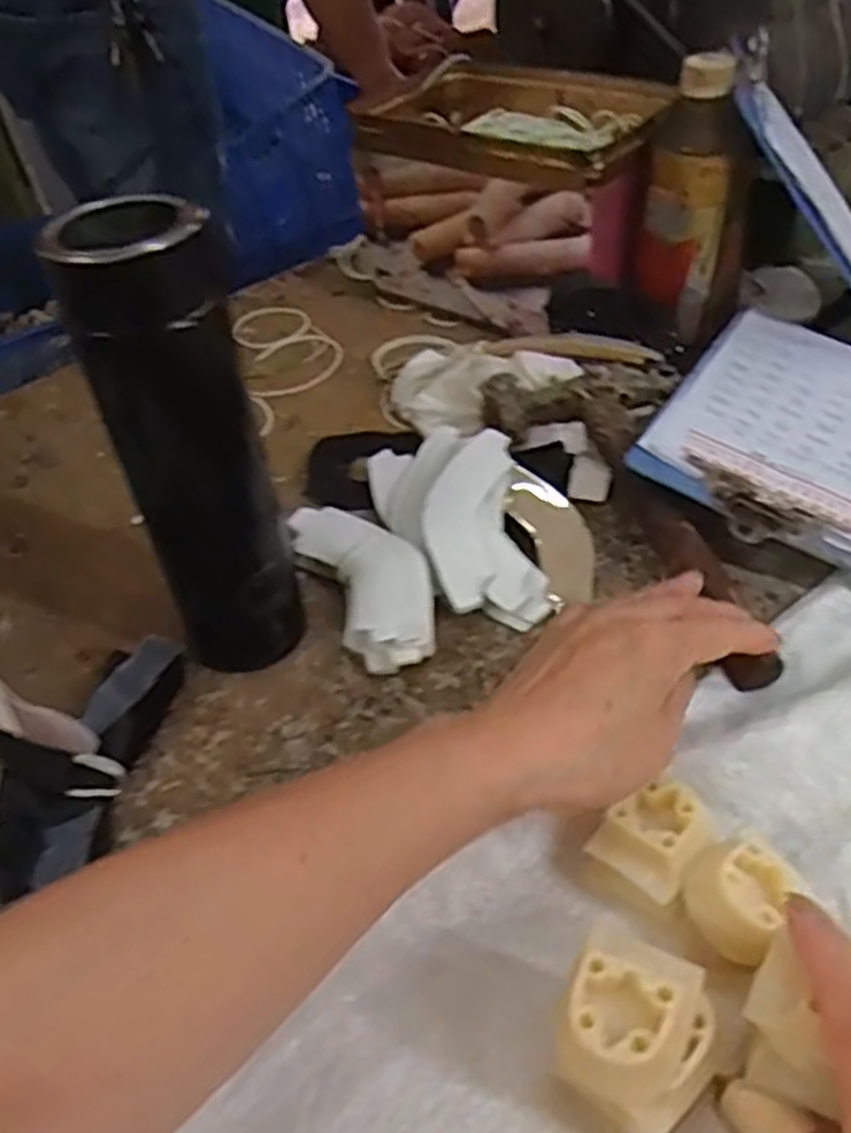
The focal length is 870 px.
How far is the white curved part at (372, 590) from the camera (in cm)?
47.7
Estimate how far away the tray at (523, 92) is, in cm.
66.1
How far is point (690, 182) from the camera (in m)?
0.554
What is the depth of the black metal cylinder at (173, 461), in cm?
40.1
